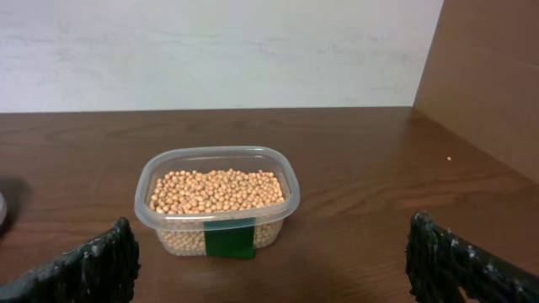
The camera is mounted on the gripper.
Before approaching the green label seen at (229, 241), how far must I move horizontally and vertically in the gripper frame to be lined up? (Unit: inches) left: 1.4 inches, then down: 4.5 inches
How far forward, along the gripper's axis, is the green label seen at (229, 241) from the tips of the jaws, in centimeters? about 12.8 centimeters
